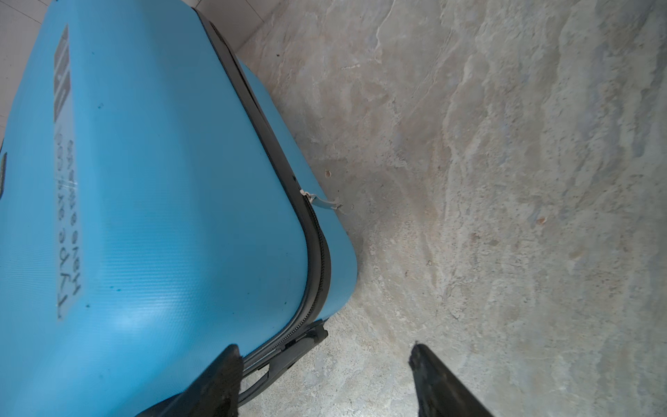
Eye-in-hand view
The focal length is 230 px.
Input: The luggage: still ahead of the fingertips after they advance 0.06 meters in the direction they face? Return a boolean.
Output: false
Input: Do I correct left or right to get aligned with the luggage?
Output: left
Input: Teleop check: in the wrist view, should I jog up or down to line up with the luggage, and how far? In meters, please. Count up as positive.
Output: 0.032
